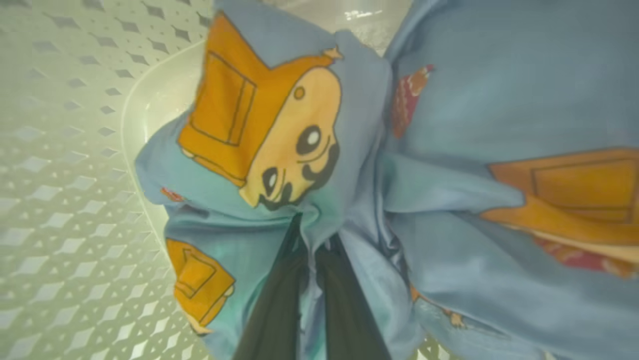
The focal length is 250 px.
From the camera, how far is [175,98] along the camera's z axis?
6.14 inches

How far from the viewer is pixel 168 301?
17.8cm

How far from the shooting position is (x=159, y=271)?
0.178 metres

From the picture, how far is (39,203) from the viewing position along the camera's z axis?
0.373ft

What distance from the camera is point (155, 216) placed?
18.0cm

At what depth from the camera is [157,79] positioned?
138mm
